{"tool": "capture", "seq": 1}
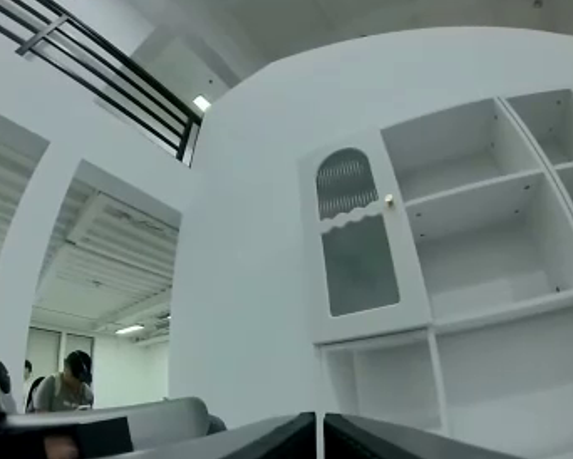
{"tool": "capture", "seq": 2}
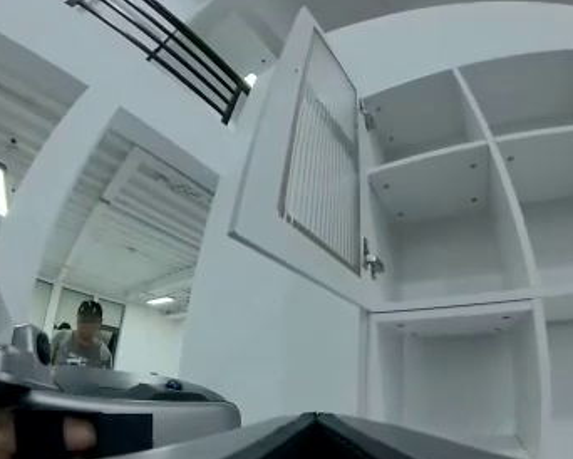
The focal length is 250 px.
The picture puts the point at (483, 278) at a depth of 0.506 meters.
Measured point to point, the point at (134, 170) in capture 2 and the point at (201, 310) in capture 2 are 1.436 meters apart.
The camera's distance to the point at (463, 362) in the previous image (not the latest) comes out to 0.572 meters.
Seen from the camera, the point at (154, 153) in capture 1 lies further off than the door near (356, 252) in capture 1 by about 1.219 meters.
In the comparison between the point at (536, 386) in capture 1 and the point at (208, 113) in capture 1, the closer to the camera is the point at (536, 386) in capture 1.
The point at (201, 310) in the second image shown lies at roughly 1.246 meters from the camera.
